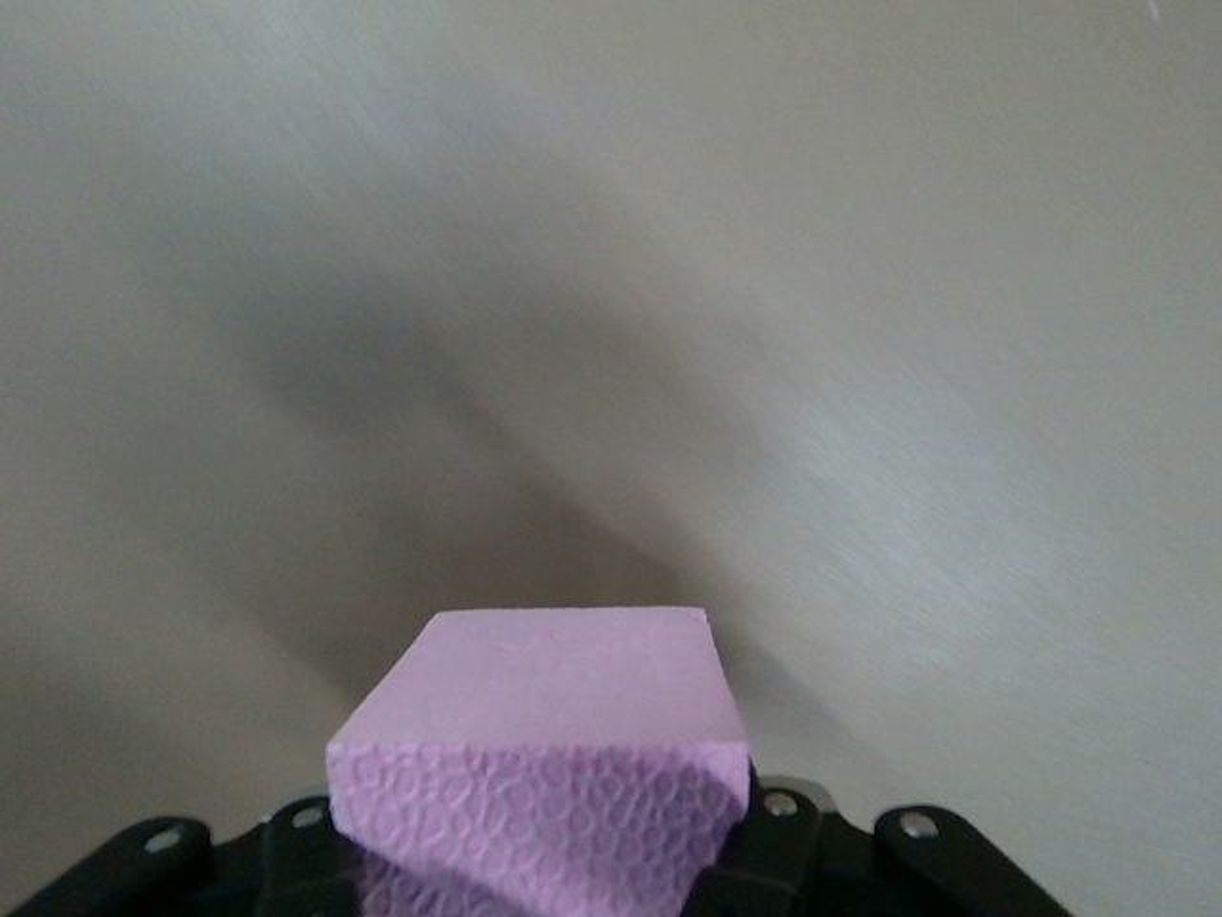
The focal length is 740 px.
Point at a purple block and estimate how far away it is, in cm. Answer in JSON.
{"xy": [545, 763], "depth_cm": 10.4}
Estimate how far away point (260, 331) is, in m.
0.185
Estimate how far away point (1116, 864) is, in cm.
18.0
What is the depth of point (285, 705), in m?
0.193
